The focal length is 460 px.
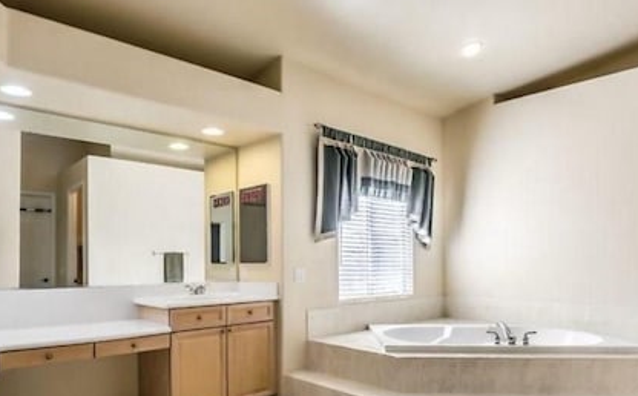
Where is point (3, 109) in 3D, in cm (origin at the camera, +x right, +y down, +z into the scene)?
(-207, -58, 288)

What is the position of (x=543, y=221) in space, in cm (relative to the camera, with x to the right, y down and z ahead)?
(210, 24, 453)

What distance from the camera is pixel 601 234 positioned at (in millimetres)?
4184

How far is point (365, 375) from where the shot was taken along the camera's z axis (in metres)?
3.31

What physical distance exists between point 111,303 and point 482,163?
3.88 metres

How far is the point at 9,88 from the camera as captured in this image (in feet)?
8.67

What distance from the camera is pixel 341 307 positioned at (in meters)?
4.10

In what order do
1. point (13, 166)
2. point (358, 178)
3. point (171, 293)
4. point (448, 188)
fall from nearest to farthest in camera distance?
point (13, 166) → point (171, 293) → point (358, 178) → point (448, 188)

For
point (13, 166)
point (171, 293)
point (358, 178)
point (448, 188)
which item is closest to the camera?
point (13, 166)

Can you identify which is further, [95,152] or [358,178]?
[358,178]

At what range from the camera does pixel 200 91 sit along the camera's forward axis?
3.24 m

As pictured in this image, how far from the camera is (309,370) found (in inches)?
145

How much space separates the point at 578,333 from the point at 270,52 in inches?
133

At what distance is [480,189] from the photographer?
16.5 ft

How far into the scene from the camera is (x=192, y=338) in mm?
3136

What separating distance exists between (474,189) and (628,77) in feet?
5.19

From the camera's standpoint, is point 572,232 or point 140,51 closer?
point 140,51

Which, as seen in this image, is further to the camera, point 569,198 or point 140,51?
point 569,198

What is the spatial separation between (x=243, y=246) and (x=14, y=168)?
1.85 metres

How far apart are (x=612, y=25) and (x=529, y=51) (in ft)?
1.90

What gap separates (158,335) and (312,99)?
231 cm

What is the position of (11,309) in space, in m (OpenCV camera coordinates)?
(-2.00, 0.72, 2.76)

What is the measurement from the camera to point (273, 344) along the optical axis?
3668 mm
